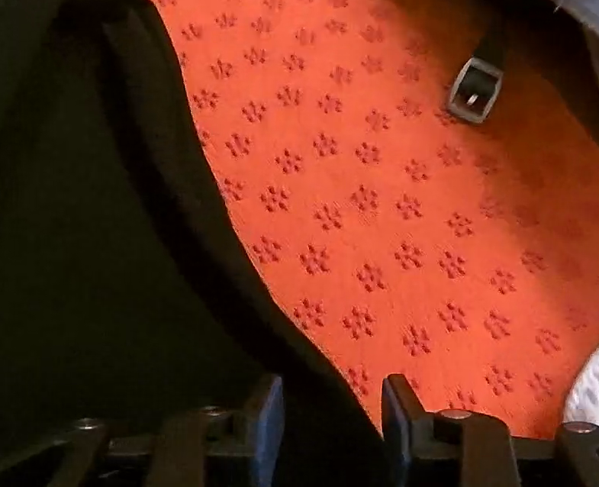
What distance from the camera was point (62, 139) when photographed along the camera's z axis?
0.693 ft

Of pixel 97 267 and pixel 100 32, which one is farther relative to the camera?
pixel 100 32

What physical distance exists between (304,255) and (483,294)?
68 mm

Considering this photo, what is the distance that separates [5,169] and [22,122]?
0.02 metres

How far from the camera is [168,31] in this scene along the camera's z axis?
24.9 cm

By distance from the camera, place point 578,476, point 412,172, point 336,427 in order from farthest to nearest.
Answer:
point 412,172
point 336,427
point 578,476

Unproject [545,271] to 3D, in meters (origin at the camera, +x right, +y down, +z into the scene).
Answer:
(0.096, 0.011, 0.211)

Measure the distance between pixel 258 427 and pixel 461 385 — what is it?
112mm

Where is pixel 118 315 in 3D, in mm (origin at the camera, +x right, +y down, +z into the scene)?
(-60, 24, 183)

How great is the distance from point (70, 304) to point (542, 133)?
20.9 centimetres

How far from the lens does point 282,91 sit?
23.9 cm

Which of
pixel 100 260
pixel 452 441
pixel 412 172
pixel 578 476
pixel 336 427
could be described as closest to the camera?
pixel 578 476

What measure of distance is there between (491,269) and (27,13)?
0.23m

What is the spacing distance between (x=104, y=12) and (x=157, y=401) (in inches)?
6.70

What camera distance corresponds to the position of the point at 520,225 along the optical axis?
219mm

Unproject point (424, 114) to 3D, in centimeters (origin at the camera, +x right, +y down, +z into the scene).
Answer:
(5.4, -5.6, 24.0)

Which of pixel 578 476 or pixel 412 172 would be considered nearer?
pixel 578 476

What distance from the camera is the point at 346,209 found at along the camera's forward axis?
0.704 feet

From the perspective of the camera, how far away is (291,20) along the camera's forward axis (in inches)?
10.19

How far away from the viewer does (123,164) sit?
0.21 m

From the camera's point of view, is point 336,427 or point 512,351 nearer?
point 336,427

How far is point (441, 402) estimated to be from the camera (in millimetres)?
185

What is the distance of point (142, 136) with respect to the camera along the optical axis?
21.2cm
